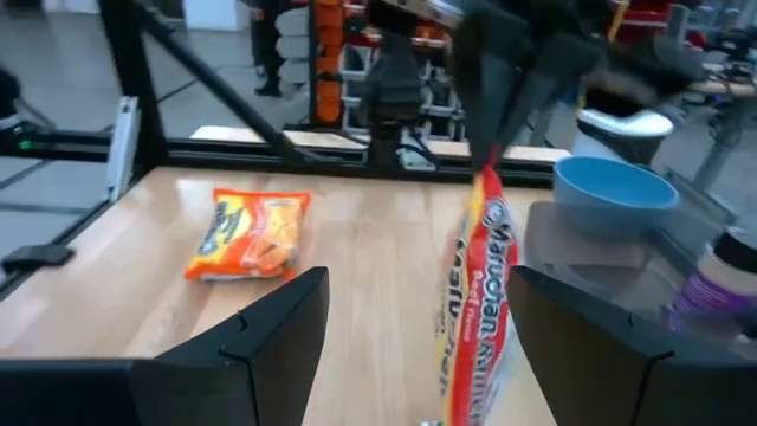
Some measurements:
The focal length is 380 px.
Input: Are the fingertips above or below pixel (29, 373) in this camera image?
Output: above
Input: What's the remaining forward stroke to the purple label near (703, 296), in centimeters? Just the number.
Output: 19.6
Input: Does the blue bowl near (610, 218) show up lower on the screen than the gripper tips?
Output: no
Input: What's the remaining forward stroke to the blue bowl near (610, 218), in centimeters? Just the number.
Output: 32.9
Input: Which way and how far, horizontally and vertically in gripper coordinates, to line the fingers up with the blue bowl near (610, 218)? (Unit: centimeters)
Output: 26.5 right, 10.8 down
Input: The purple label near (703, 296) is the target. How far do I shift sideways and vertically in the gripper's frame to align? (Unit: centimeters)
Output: 27.8 right, 13.2 down
